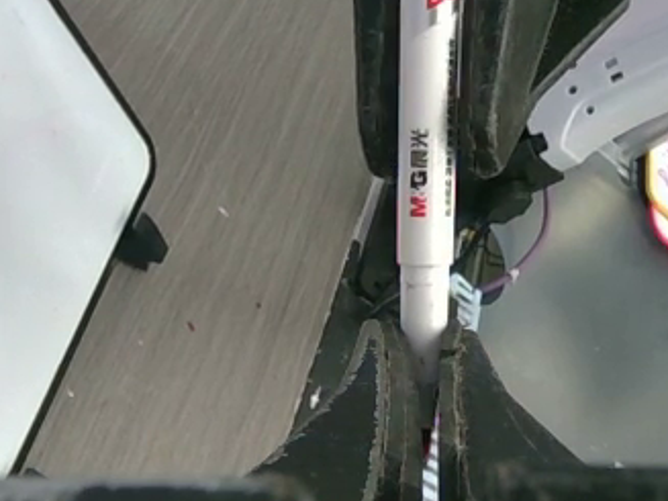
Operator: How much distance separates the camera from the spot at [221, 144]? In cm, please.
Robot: 57.1 cm.
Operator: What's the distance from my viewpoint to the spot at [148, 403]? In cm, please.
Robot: 46.5 cm.
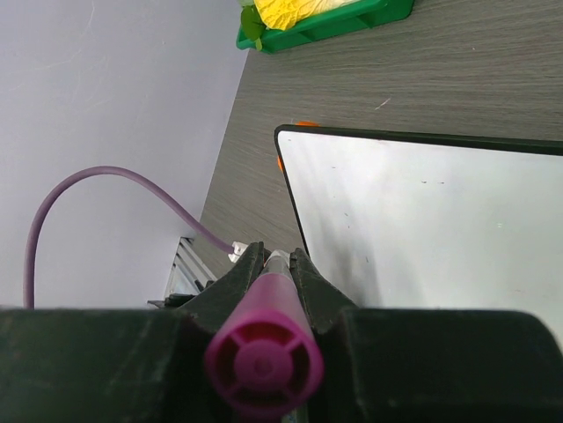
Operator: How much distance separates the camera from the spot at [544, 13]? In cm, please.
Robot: 30.4 cm.
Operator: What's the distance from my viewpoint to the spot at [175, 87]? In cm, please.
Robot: 76.0 cm.
